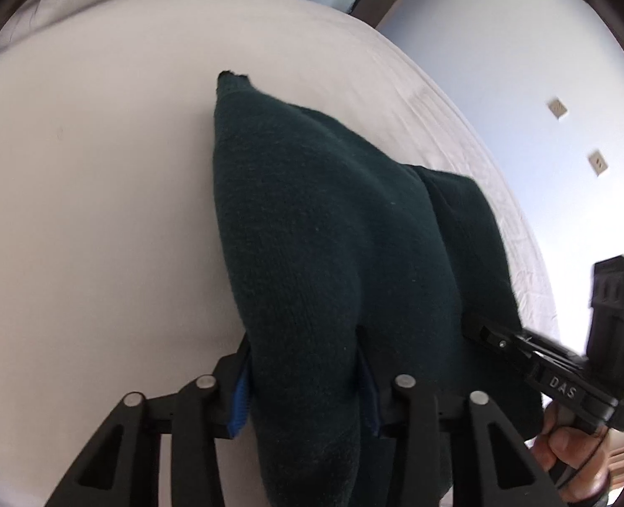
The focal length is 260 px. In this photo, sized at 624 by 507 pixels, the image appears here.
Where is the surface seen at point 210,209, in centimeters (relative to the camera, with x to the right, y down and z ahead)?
(-6.6, -2.9, 15.7)

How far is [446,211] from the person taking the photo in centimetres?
21.8

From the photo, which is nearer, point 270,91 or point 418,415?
point 418,415

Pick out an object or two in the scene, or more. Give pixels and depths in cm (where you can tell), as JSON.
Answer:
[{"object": "dark green knit garment", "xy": [329, 237]}, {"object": "white bed", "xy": [94, 186], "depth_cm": 12.5}]

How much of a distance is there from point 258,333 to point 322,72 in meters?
0.347

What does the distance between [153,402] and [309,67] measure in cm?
38.1

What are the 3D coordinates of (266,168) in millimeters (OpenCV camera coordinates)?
(-21, -40, 115)

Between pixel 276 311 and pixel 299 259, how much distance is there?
0.88 inches

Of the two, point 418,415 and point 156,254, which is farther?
point 156,254

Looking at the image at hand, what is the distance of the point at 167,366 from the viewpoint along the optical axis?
0.110m

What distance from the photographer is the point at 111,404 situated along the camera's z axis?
3.40 inches

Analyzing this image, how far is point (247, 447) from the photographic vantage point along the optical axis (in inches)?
3.95

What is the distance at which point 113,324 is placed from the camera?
4.12 inches

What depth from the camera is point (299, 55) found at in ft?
0.979

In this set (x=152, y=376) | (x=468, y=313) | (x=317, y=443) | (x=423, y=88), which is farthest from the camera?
(x=423, y=88)

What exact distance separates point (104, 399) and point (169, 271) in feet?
0.277

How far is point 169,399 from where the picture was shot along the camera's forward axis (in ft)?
0.215

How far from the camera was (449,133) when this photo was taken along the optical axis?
0.396 metres
